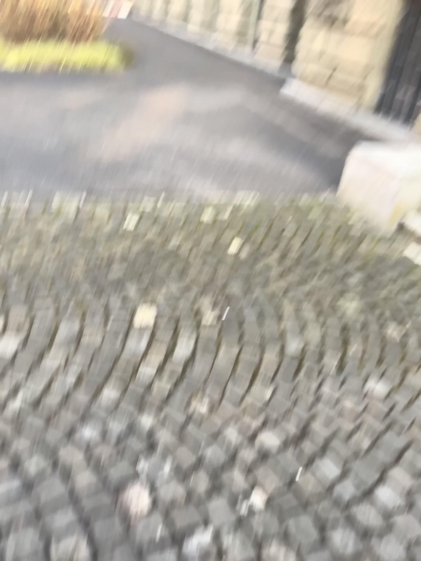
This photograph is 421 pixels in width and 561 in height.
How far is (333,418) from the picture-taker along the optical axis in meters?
1.74

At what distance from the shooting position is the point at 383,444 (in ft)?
5.32

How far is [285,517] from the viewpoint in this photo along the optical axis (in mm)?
1431

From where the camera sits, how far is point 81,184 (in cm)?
412

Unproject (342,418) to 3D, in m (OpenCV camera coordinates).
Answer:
(0.49, 0.54, 1.74)

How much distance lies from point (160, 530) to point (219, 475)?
0.88 ft

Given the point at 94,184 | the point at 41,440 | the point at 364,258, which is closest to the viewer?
the point at 41,440

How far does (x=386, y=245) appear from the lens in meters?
2.78

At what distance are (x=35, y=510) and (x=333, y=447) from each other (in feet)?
3.24

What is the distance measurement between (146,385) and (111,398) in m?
0.14

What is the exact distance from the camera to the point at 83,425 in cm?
158

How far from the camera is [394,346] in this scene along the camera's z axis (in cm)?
192

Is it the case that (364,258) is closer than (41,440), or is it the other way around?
(41,440)

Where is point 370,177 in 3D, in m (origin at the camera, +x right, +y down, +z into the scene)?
(1.14, -0.69, 3.29)

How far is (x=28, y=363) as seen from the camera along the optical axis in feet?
5.78

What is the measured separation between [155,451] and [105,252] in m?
1.31

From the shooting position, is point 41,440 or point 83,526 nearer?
point 83,526

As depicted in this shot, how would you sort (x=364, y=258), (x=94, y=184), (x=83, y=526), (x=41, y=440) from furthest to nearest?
(x=94, y=184) > (x=364, y=258) > (x=41, y=440) > (x=83, y=526)

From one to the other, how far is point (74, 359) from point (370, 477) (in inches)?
45.6

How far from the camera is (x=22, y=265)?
7.72 ft

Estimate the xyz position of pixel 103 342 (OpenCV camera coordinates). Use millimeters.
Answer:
(-439, 278, 1915)

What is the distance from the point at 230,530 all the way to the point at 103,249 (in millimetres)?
1648
